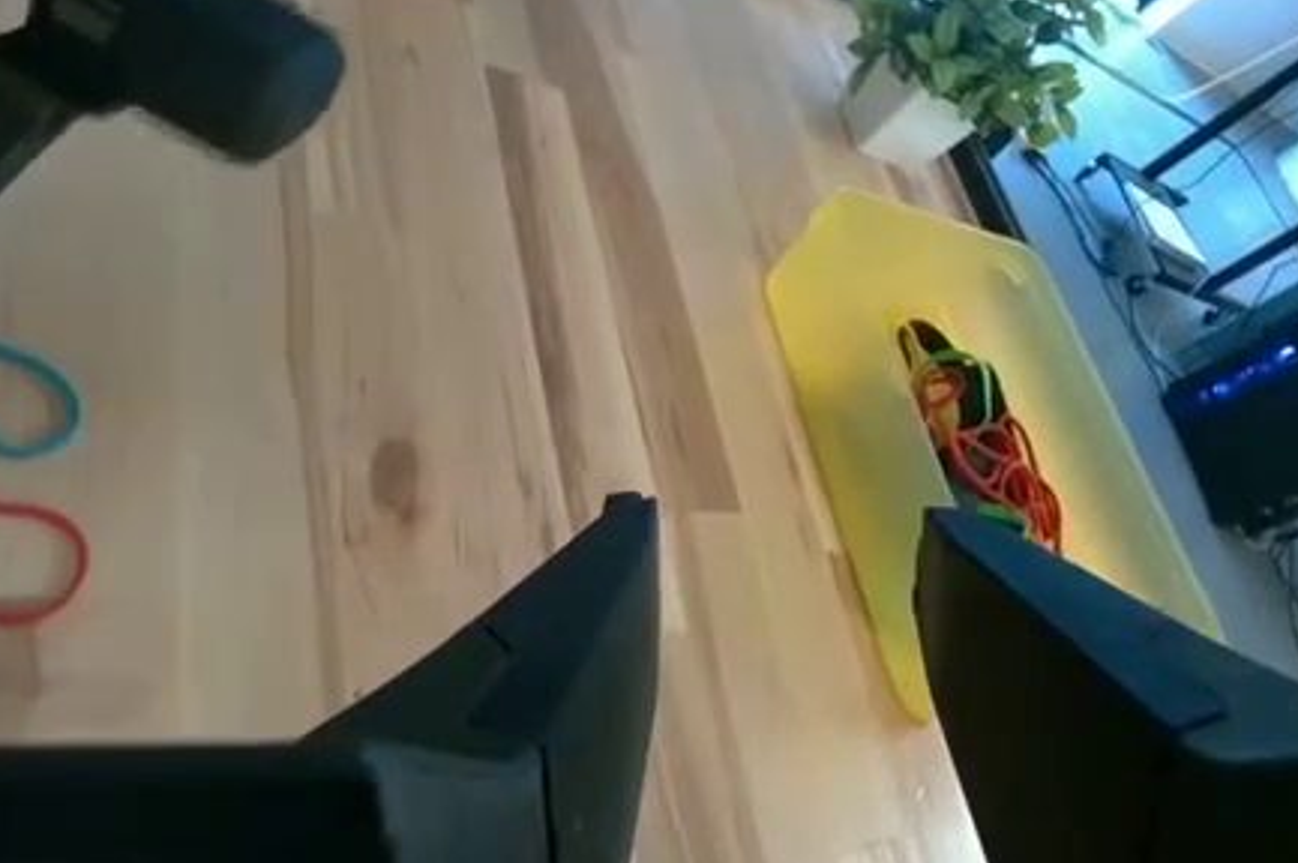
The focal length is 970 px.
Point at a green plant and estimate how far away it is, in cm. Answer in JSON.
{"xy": [960, 34], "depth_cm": 57.7}
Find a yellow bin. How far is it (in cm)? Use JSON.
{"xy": [885, 262], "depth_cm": 53.3}
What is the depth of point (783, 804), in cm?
35.2
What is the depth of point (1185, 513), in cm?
258.7
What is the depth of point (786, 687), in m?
0.38
